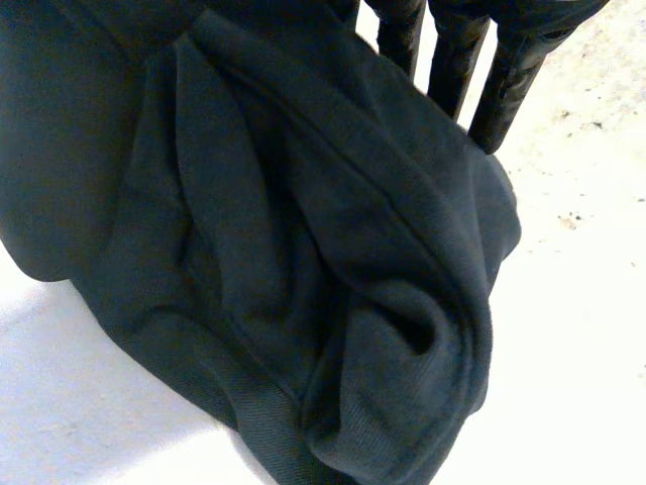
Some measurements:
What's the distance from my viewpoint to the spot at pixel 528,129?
Estimated at 21.2 inches.

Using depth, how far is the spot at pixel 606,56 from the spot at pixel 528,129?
I get 4.5 inches.

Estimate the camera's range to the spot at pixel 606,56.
Estimated at 19.1 inches.

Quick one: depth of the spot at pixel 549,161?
Close to 20.7 inches.

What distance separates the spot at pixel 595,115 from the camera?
19.5 inches.

